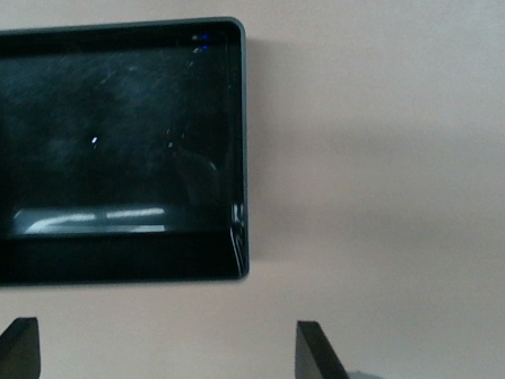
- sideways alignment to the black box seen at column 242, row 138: 5 centimetres right
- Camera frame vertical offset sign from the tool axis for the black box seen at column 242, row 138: Up
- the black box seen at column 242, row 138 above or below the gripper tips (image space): Above
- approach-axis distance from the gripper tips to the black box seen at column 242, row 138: 23 centimetres
